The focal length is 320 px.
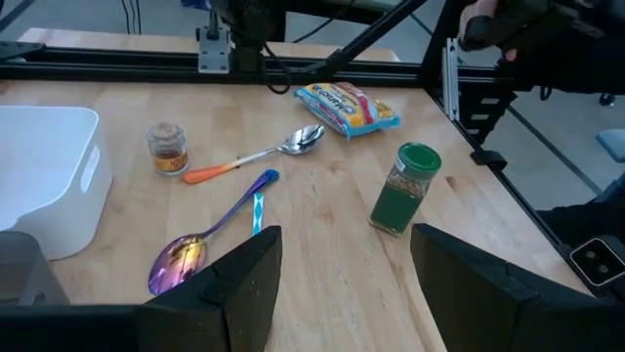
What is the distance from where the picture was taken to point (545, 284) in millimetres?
63

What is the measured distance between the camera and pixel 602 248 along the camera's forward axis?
351 mm

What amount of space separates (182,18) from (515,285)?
10.071ft

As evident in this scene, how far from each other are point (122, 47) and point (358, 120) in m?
0.453

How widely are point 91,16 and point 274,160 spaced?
113.69 inches

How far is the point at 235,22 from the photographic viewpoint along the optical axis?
0.485 m

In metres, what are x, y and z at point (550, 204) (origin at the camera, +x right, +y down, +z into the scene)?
(1.281, 0.140, 1.705)

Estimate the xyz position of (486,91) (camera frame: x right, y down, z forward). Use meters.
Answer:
(0.375, -0.191, 0.686)

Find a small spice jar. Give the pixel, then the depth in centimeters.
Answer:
(168,148), 36.4 centimeters

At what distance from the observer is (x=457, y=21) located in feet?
1.828

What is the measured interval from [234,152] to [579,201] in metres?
2.075

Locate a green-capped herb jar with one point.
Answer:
(405, 188)

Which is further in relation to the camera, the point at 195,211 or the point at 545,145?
the point at 545,145

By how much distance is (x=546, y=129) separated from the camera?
226.4cm

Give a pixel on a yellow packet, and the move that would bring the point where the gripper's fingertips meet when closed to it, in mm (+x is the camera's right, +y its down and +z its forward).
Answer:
(349, 106), offset (41, -129, 367)

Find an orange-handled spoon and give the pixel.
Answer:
[260,155]

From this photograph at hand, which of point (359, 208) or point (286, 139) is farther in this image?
point (286, 139)

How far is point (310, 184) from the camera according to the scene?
0.414 meters

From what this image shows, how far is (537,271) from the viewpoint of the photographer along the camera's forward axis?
372 mm

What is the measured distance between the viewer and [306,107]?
53.6 cm

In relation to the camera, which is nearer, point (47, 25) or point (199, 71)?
point (199, 71)

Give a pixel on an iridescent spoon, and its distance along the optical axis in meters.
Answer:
(180, 262), 0.302 meters
